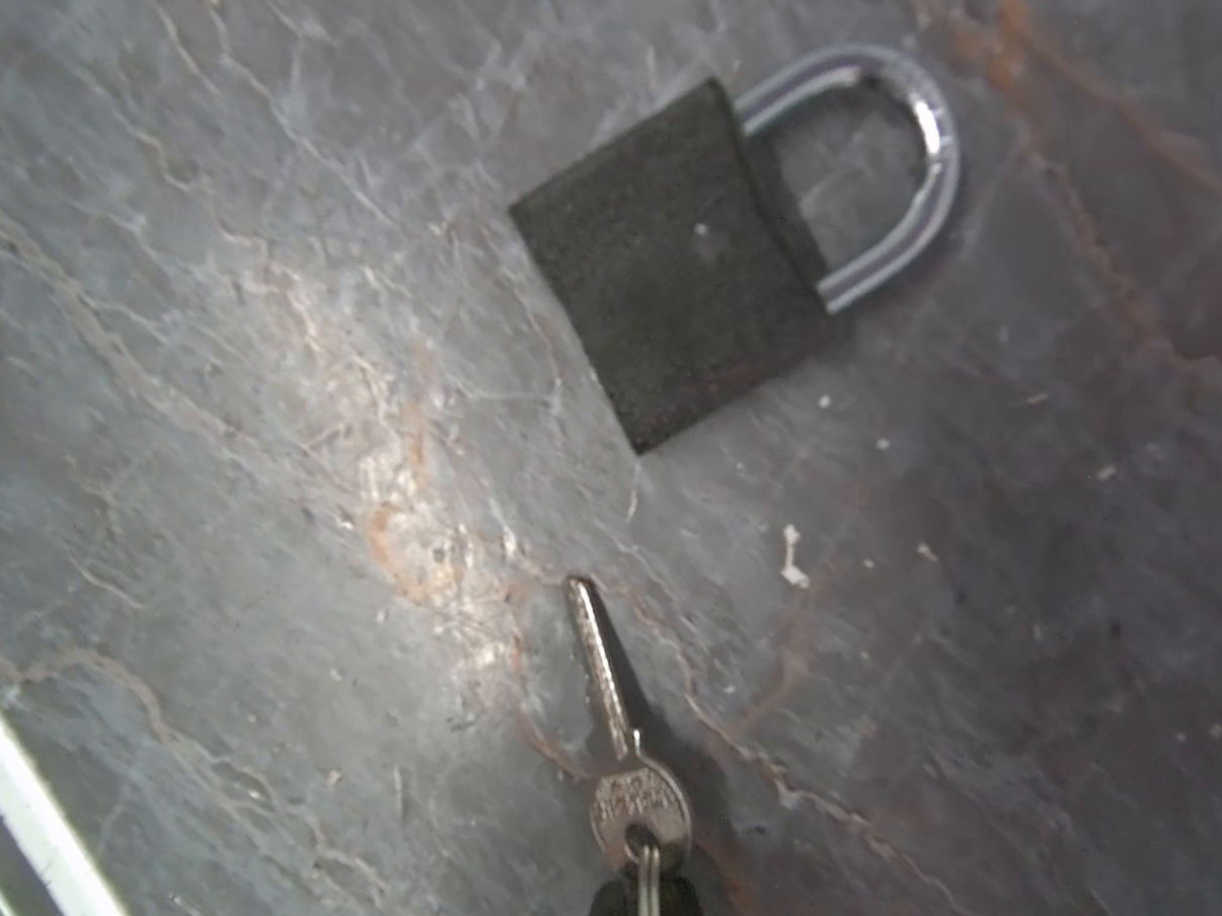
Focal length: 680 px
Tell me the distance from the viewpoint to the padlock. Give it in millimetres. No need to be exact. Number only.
79

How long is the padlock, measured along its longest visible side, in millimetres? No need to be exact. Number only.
54

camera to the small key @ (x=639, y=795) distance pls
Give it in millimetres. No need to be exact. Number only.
100

